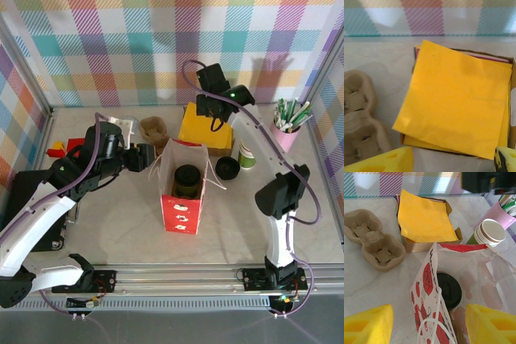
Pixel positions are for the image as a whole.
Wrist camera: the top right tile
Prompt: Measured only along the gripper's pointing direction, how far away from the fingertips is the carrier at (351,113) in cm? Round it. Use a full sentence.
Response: The along-axis distance from the fingertips to the carrier at (351,113) works out to 20 cm.

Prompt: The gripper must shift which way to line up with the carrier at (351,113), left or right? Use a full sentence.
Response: Compared with the jaws, the carrier at (351,113) is off to the left.

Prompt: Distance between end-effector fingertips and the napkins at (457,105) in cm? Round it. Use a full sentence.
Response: From the end effector fingertips to the napkins at (457,105) it is 25 cm.

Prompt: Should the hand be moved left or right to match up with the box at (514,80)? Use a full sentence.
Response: Compared with the jaws, the box at (514,80) is off to the right.

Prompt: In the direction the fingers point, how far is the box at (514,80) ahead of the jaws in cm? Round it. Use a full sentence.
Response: Counting only the direction the gripper points, the box at (514,80) is ahead of the jaw tips by 26 cm.

